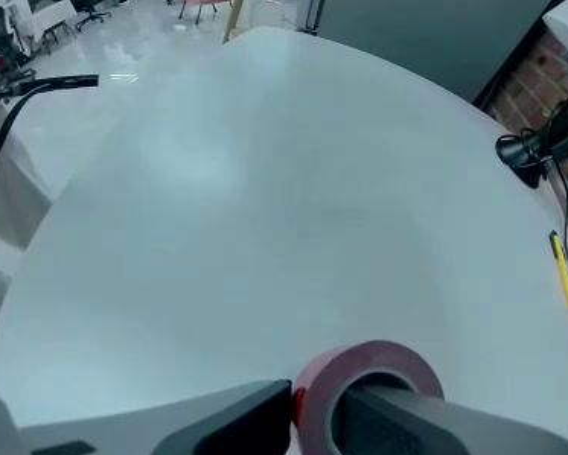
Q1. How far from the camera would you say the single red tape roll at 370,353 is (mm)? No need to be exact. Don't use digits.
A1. eighty-six millimetres

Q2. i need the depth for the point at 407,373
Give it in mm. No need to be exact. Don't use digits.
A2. eighty millimetres

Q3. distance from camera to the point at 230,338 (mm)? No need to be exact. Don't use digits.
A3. one hundred fourteen millimetres

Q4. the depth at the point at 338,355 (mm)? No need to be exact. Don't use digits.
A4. eighty-seven millimetres

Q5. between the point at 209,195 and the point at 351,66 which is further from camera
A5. the point at 351,66

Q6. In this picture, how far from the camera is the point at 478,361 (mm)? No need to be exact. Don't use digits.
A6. one hundred eleven millimetres

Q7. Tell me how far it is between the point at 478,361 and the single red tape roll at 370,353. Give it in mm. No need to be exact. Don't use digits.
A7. one hundred twelve millimetres

